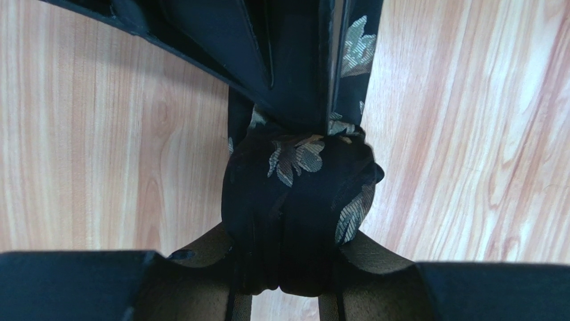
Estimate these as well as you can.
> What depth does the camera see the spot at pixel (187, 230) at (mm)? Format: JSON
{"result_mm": 164}
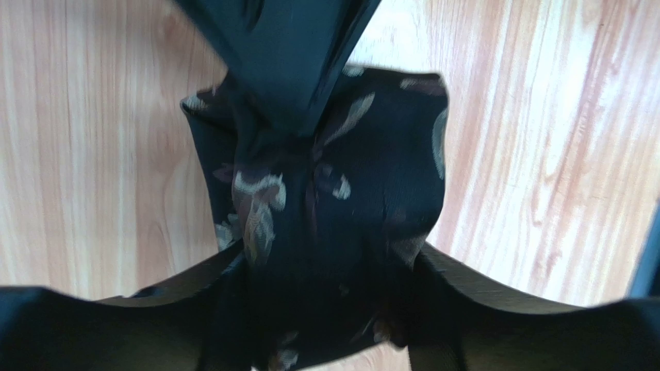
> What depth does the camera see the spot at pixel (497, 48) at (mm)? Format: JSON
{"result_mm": 154}
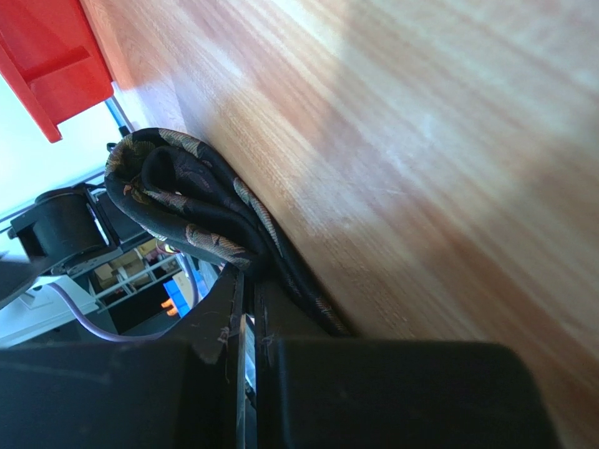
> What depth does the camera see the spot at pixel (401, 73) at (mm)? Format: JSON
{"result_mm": 50}
